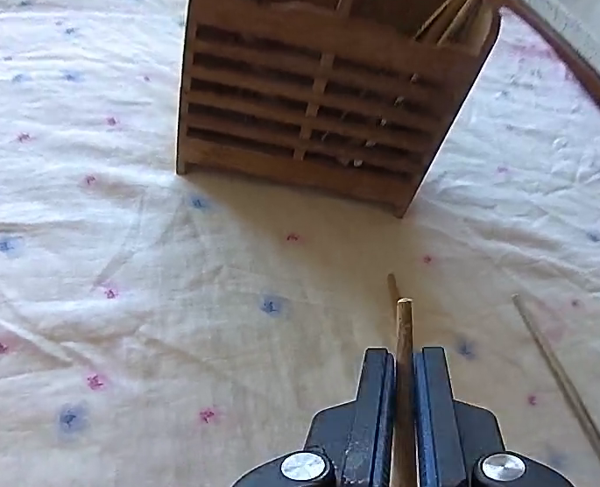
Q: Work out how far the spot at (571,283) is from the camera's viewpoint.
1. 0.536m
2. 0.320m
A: 2
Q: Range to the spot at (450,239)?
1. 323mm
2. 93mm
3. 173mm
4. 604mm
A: 1
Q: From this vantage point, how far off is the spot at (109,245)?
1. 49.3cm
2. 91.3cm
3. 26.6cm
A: 3
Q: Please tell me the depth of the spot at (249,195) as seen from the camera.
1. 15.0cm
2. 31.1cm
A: 2
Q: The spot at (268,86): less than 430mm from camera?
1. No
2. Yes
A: 2
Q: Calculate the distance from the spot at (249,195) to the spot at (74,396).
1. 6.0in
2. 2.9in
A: 1
